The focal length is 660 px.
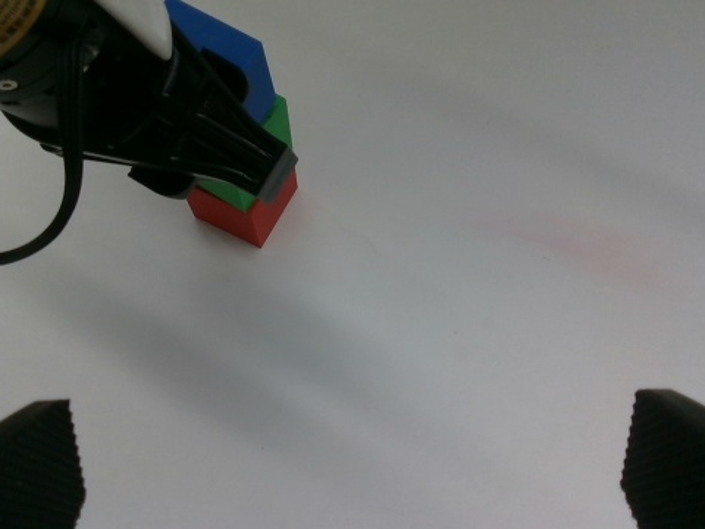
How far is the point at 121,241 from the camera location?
16.68 inches

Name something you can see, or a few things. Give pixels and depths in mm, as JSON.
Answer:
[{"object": "blue cube", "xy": [247, 53], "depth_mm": 296}]

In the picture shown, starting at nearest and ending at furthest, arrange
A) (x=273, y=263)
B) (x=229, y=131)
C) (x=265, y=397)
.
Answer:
(x=229, y=131)
(x=265, y=397)
(x=273, y=263)

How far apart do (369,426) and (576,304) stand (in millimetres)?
148

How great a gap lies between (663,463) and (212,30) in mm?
261

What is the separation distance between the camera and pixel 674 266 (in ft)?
1.387

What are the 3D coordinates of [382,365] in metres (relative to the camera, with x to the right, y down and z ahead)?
(0.018, 0.060, 0.400)

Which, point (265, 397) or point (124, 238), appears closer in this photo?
point (265, 397)

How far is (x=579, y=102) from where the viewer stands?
0.464 metres

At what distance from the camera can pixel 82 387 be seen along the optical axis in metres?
0.393

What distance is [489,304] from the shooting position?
41.3 cm

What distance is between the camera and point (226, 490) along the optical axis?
14.77 inches

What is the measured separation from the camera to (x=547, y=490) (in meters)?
0.377

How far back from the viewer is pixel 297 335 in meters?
0.405

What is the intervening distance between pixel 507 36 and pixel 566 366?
0.240 meters

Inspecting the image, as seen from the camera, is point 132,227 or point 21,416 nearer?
point 21,416

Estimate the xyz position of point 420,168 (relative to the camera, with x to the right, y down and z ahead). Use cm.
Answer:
(4.6, -6.4, 44.5)

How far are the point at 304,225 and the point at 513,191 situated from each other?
139mm
